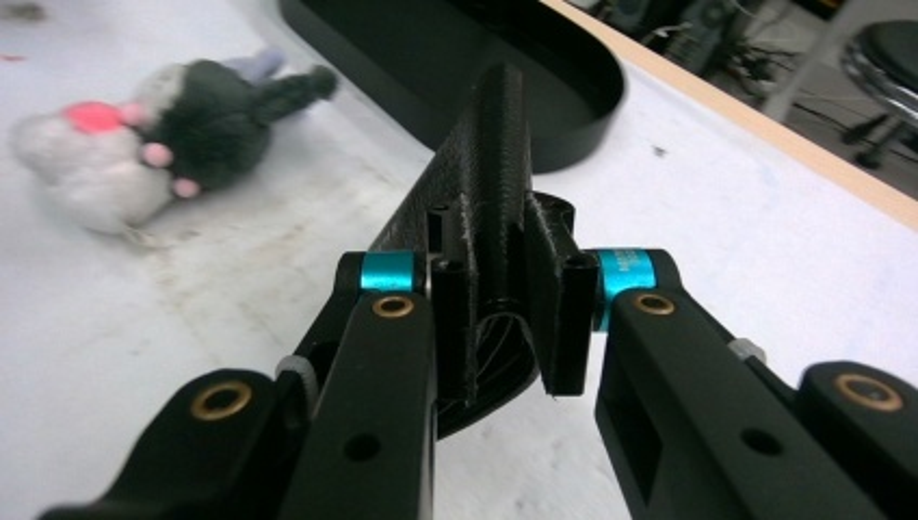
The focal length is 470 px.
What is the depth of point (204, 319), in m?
0.198
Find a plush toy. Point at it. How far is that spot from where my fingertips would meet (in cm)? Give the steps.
Where the fingertips would meet: pixel (495, 287), depth: about 11.2 cm
Plush toy: pixel (156, 148), depth: about 20.0 cm
Forward = object depth - fingertip depth = 20.0 - 11.2 = 8.8 cm
Right of the fingertips: about -13.8 cm
Down from the fingertips: about -5.4 cm
Total distance = sqrt(forward^2 + right^2 + down^2) = sqrt(8.8^2 + (-13.8)^2 + (-5.4)^2) = 17.2 cm
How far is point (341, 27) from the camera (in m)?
0.348
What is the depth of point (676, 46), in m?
1.508
